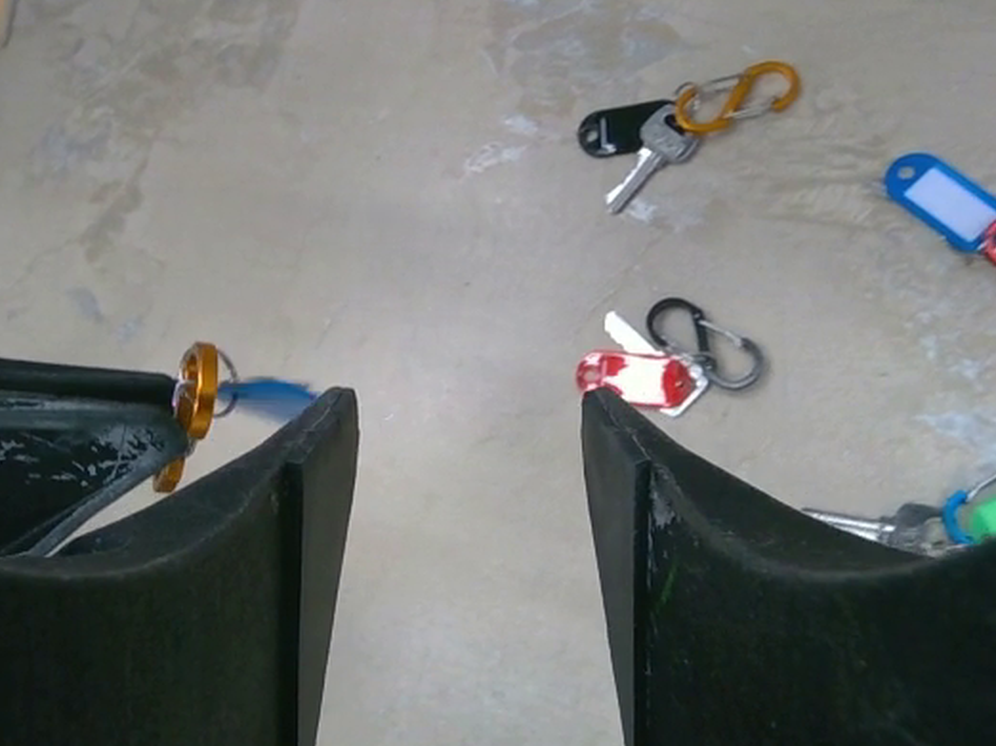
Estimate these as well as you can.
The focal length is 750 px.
If I nudge the red-tagged key located at (666, 382) horizontally to decrease its separation from the gripper, does it move left or right?
(A) right
(B) left
B
From the camera's view, the space between the red-tagged key located at (666, 382) and the blue tag located at (939, 195) lies on which side of the blue tag located at (939, 195), left or right?
(A) left
(B) right
A
With the origin at the black-tagged key located at (607, 132) and x increasing to the right in the image, is the blue tag located at (939, 195)'s x coordinate negative or positive?
(A) negative
(B) positive
B
If you swept your gaze across the photo from one side edge to the other, which edge, right or left, should you start from to reach the black clip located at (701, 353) as late as possible?
(A) left
(B) right
A
